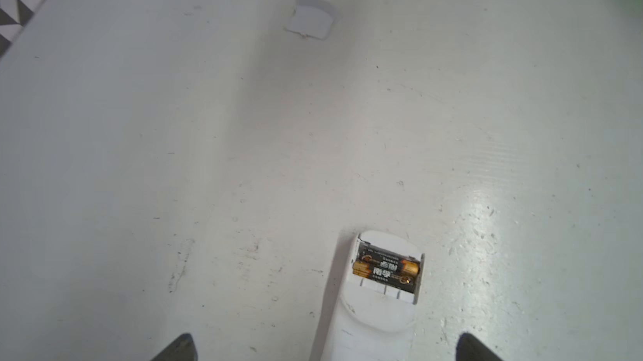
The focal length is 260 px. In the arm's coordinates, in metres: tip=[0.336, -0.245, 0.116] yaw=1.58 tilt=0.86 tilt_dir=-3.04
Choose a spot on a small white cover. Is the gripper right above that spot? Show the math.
Small white cover: at (311, 19)
Where the gripper would land: (330, 329)
Gap right in the picture: about -0.015 m
Gap up in the picture: about 0.295 m
Picture right, in the arm's axes = (cos(yaw), sin(yaw)) = (cos(1.58), sin(1.58)) = (-0.009, 1.000)
Picture up, in the arm's axes = (-sin(yaw), cos(yaw)) = (-1.000, -0.009)
Move = gap right * picture right + gap up * picture up = -0.015 * (-0.009, 1.000) + 0.295 * (-1.000, -0.009) = (-0.295, -0.018) m
Target = tip + move = (0.336, -0.245) + (-0.295, -0.018) = (0.041, -0.263) m
Distance to move = sqrt((-0.295)^2 + (-0.018)^2) = 0.296 m
Lined up (within 0.02 m)? 0.296 >= 0.02, so no
